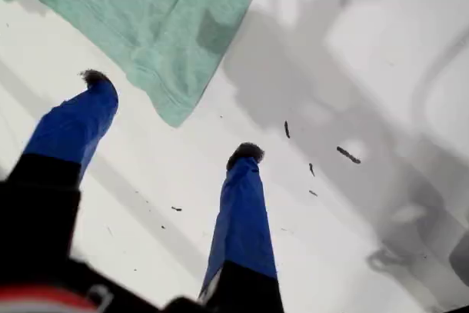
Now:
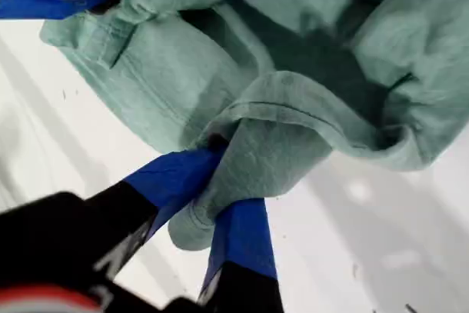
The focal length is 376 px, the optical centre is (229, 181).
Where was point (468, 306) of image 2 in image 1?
[394, 131]
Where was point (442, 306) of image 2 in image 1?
[368, 141]
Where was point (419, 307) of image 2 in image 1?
[347, 150]
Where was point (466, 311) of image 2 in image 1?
[393, 139]
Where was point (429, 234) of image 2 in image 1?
[336, 56]
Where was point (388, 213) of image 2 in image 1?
[292, 45]
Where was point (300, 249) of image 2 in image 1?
[223, 122]
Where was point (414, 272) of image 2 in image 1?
[333, 109]
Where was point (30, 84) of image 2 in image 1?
out of view
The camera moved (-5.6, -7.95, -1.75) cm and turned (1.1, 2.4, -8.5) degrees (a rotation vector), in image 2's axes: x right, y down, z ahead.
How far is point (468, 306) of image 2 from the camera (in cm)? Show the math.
In image 1: (394, 131)
Lens distortion: small
With the camera's turn undone = (394, 131) rotated by (-1.1, -2.4, 8.5) degrees = (380, 162)
Parallax in y = 162 - 306 = -144 px
Pixels from centre = 162 - 181 = -19 px
Depth = (focal length * move down - pixels from centre * move ahead) / parallax = (376 * (-7.95) - (-19) * (-1.75)) / (-144) = (-2989.2 - 33.25) / (-144) = -3022.45 / (-144) = 21.0 cm
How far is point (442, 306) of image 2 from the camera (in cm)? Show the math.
In image 1: (368, 141)
Lens distortion: small
With the camera's turn undone = (368, 141) rotated by (-1.1, -2.4, 8.5) degrees = (354, 168)
Parallax in y = 168 - 306 = -138 px
Pixels from centre = 168 - 181 = -13 px
Depth = (focal length * move down - pixels from centre * move ahead) / parallax = (376 * (-7.95) - (-13) * (-1.75)) / (-138) = (-2989.2 - 22.75) / (-138) = -3011.95 / (-138) = 21.8 cm
